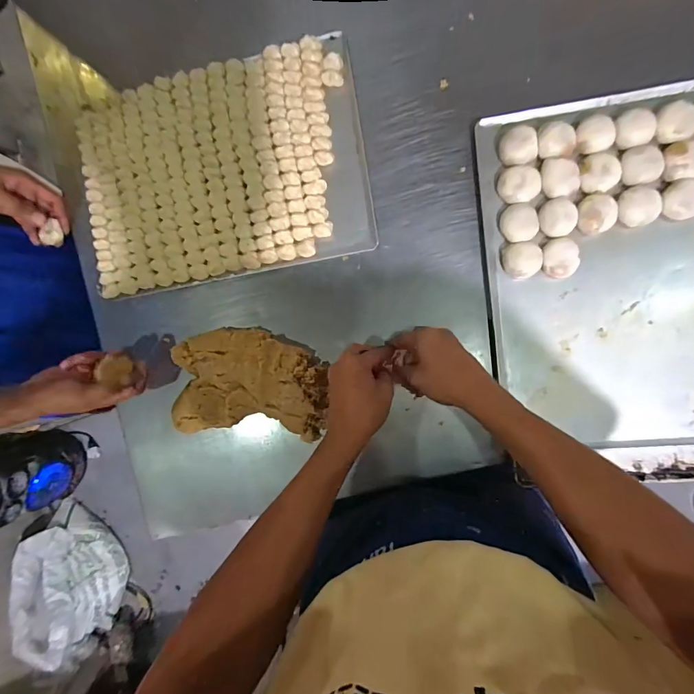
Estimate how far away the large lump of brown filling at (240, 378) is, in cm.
57.9
